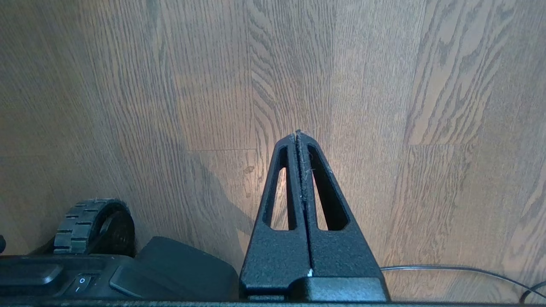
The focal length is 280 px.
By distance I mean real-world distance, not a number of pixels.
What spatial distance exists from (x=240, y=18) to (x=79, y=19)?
0.235 m

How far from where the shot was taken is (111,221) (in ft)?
1.515

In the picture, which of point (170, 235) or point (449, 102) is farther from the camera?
point (170, 235)

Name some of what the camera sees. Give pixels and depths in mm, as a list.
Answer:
- base wheel (91, 225): 428 mm

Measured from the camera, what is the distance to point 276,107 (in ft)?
1.453

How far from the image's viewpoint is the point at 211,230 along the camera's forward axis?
1.806 feet

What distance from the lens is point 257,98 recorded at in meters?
0.438

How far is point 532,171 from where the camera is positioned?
1.578ft

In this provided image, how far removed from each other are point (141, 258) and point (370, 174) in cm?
41.4

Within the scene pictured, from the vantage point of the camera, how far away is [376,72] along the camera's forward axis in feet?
1.356

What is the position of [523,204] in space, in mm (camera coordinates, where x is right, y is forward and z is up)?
(466, 508, -89)

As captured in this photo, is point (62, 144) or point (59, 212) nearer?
point (62, 144)

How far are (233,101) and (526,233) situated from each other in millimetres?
615

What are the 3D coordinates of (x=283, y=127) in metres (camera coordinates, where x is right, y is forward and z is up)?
(0.016, 0.457, 0.047)

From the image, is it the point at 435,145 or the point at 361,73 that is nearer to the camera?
the point at 361,73

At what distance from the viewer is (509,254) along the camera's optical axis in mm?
556

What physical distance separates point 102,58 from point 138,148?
15.3 centimetres

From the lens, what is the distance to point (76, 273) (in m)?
0.347
